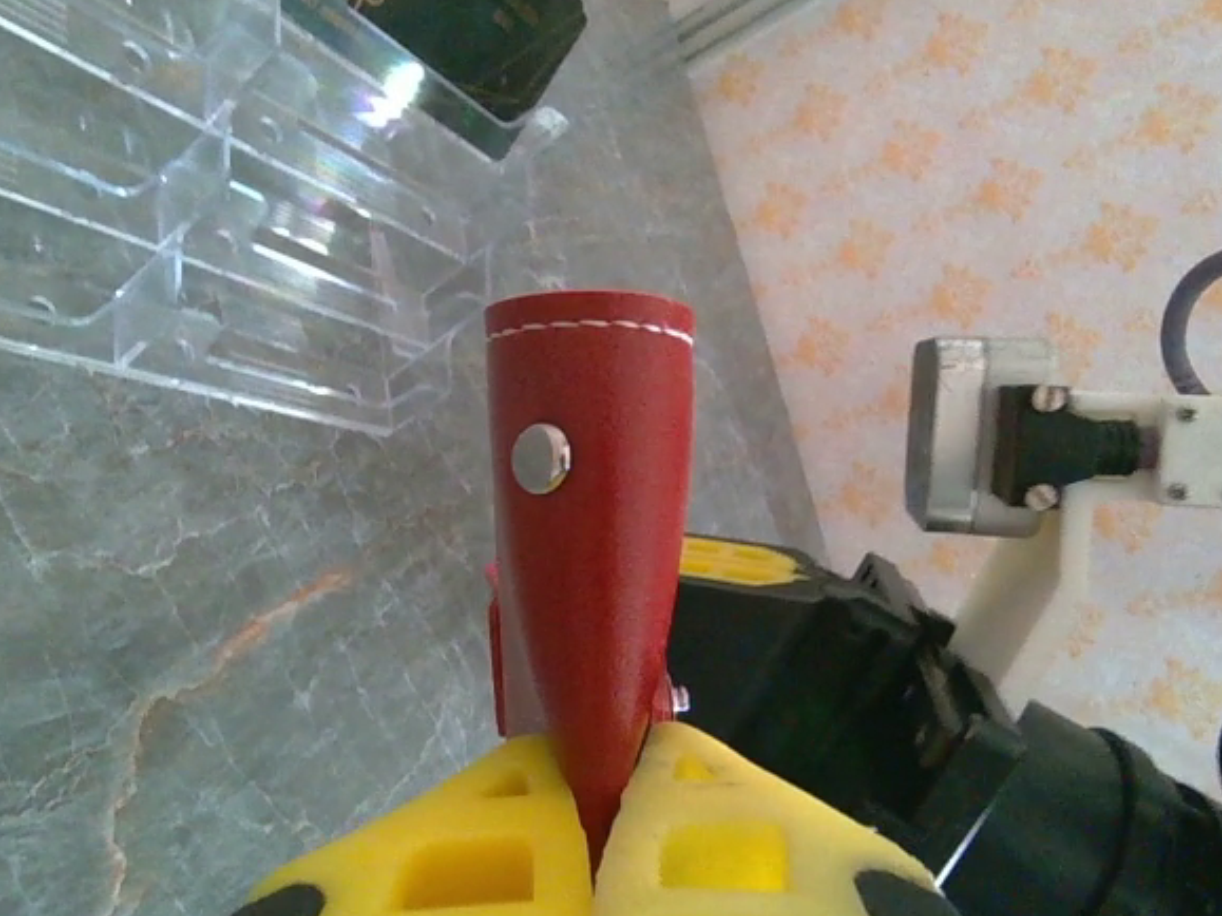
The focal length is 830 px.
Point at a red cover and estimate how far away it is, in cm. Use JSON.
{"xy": [585, 364], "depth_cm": 7.5}
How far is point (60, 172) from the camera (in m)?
0.22
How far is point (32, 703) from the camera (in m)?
0.18
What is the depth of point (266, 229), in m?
0.28
